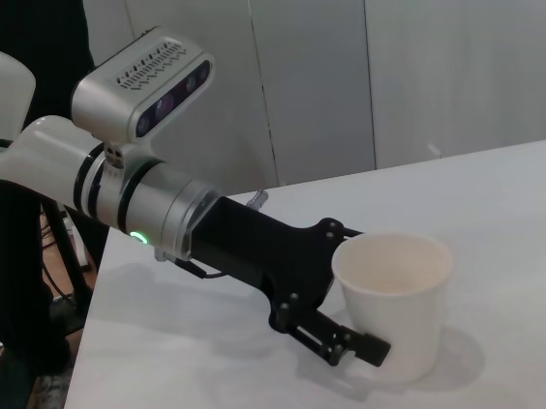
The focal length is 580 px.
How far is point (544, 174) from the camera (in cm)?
67.8
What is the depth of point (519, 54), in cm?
104.6
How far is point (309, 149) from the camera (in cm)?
178.9
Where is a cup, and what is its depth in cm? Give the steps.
Pixel: (392, 276)
Endpoints: (392, 233), (392, 382)
Span in pixels = 382 - 233 = 149 px
Real span ≈ 10.1 cm
Depth = focal length × real span / span in pixels = 580 × 10.1 / 149 = 39.3 cm
